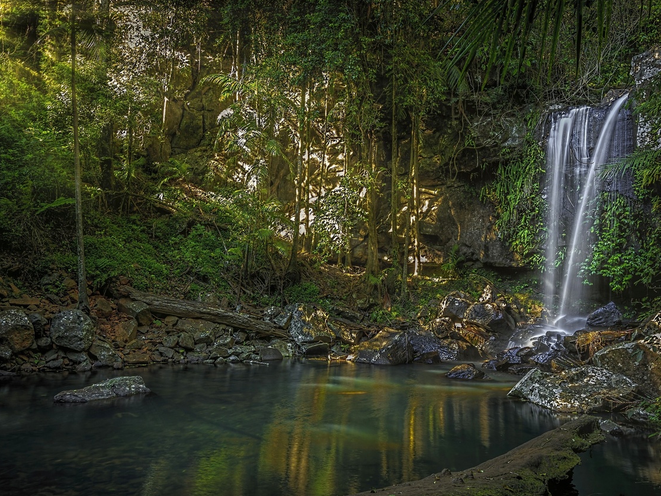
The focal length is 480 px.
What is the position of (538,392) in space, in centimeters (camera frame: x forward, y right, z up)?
(798, 350, -242)

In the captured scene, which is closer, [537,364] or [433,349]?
[537,364]

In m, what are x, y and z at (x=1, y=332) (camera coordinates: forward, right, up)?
(9.38, -6.25, -1.60)

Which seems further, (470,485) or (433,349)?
(433,349)

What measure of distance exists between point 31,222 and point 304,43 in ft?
30.1

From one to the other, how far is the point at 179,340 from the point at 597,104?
1446 centimetres

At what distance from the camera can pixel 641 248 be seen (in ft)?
44.5

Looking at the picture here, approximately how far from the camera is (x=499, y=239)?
17.4 m

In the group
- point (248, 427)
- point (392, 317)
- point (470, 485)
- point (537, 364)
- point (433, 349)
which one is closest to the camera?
point (470, 485)

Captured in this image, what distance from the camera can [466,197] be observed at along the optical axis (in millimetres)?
18308

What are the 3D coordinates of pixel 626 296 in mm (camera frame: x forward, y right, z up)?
(14295, 9032, -1477)

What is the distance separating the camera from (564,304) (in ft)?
50.2

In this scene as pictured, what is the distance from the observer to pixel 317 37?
48.2 feet

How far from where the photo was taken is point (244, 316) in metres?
13.1

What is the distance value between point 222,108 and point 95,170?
7593 mm

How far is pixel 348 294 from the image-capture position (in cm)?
1637

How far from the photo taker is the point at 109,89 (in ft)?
51.1

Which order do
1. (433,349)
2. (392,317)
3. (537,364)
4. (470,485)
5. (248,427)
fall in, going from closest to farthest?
1. (470,485)
2. (248,427)
3. (537,364)
4. (433,349)
5. (392,317)

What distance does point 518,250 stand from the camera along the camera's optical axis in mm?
16770

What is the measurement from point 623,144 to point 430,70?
20.7 feet

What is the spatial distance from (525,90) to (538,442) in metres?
15.9

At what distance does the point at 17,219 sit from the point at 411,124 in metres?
13.1
